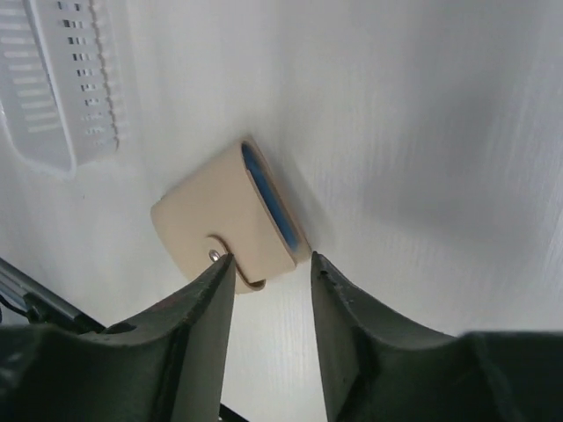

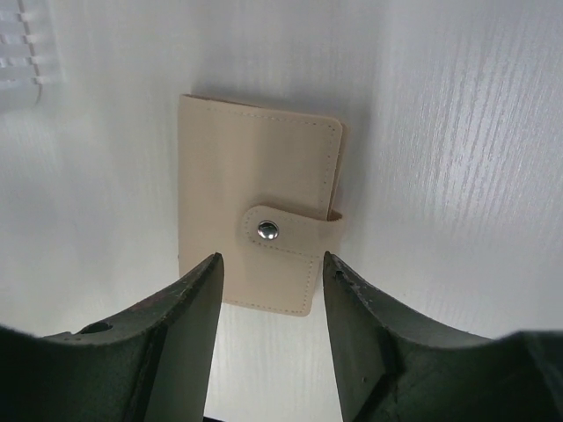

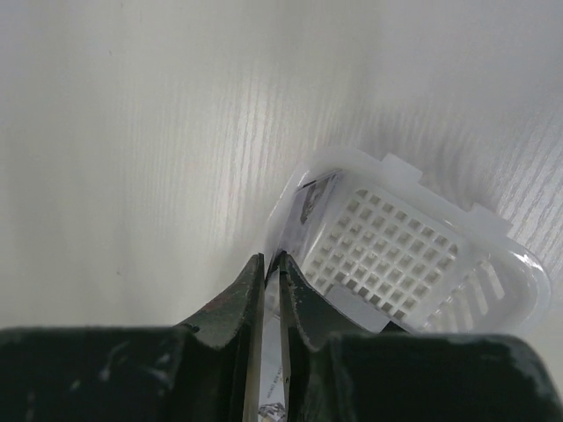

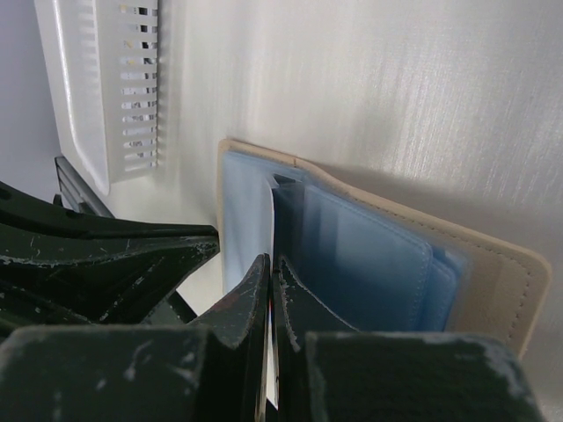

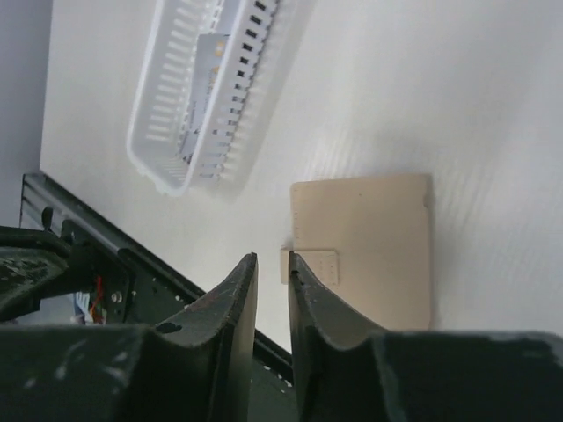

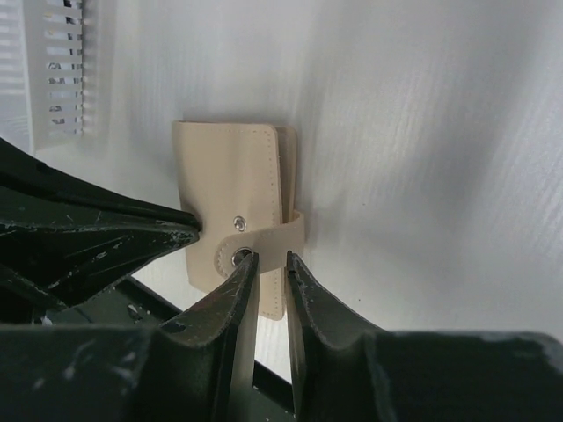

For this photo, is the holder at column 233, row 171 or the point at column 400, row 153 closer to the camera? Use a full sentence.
Of the two, the holder at column 233, row 171 and the point at column 400, row 153, the one nearest the camera is the point at column 400, row 153.
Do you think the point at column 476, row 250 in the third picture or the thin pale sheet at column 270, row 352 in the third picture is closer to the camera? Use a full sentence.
Comparing the point at column 476, row 250 in the third picture and the thin pale sheet at column 270, row 352 in the third picture, the smaller distance from the camera belongs to the point at column 476, row 250 in the third picture.
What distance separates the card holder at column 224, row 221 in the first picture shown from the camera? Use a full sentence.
The distance between the lens and the card holder at column 224, row 221 in the first picture shown is 20.2 cm.
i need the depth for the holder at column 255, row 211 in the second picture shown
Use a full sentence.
Looking through the camera, the holder at column 255, row 211 in the second picture shown is about 15.5 cm away.
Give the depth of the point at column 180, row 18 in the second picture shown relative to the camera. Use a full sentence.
The point at column 180, row 18 in the second picture shown has a depth from the camera of 15.1 cm.
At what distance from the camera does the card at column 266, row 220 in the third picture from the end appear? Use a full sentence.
Relative to the camera, the card at column 266, row 220 in the third picture from the end sits at a depth of 16.6 cm.
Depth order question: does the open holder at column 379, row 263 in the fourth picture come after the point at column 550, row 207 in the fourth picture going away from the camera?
yes
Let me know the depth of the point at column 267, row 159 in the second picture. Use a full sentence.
The estimated depth of the point at column 267, row 159 in the second picture from the camera is 14.8 cm.
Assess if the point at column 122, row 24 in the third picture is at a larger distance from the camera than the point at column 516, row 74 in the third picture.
yes
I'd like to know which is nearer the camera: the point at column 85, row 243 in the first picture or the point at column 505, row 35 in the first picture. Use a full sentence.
Of the point at column 85, row 243 in the first picture and the point at column 505, row 35 in the first picture, the camera is closer to the point at column 505, row 35 in the first picture.
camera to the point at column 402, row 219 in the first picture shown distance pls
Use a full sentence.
The camera sees the point at column 402, row 219 in the first picture shown at a depth of 16.0 cm.
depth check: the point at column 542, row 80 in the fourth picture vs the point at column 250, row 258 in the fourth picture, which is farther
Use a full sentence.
Of the two, the point at column 542, row 80 in the fourth picture and the point at column 250, row 258 in the fourth picture, the farther is the point at column 250, row 258 in the fourth picture.
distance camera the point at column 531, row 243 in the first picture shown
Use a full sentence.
The distance from the camera to the point at column 531, row 243 in the first picture shown is 13.4 cm.
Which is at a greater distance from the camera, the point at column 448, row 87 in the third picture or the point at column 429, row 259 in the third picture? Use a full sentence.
For the point at column 448, row 87 in the third picture versus the point at column 429, row 259 in the third picture, the deeper object is the point at column 429, row 259 in the third picture.
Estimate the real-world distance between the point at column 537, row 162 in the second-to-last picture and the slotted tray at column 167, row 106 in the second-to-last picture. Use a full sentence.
The estimated distance from the slotted tray at column 167, row 106 in the second-to-last picture to the point at column 537, row 162 in the second-to-last picture is 29.8 cm.
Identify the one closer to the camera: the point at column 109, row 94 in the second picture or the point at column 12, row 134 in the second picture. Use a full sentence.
Weighing the point at column 109, row 94 in the second picture against the point at column 12, row 134 in the second picture for camera distance, the nearer is the point at column 109, row 94 in the second picture.
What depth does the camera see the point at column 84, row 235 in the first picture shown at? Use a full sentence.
The distance from the camera to the point at column 84, row 235 in the first picture shown comes out to 36.3 cm.
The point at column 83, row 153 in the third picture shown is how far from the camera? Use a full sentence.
The scene depth at the point at column 83, row 153 in the third picture shown is 23.6 cm.
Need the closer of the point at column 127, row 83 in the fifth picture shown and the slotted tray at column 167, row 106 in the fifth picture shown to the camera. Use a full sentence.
Comparing how far the point at column 127, row 83 in the fifth picture shown and the slotted tray at column 167, row 106 in the fifth picture shown are from the camera, the nearer is the slotted tray at column 167, row 106 in the fifth picture shown.
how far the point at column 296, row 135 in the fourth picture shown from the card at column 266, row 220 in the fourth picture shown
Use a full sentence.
The card at column 266, row 220 in the fourth picture shown lies at a distance from the point at column 296, row 135 in the fourth picture shown of about 4.3 cm.
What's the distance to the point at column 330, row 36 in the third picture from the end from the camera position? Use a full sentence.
Measured from the camera, the point at column 330, row 36 in the third picture from the end is 12.4 cm away.
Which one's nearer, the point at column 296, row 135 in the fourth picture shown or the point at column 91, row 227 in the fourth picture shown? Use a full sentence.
In the comparison between the point at column 296, row 135 in the fourth picture shown and the point at column 91, row 227 in the fourth picture shown, the closer to the camera is the point at column 296, row 135 in the fourth picture shown.
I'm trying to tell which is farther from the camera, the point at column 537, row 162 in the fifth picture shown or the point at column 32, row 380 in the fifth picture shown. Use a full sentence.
For the point at column 537, row 162 in the fifth picture shown versus the point at column 32, row 380 in the fifth picture shown, the deeper object is the point at column 537, row 162 in the fifth picture shown.
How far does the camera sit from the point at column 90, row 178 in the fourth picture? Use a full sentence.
The point at column 90, row 178 in the fourth picture sits 49.3 cm from the camera.
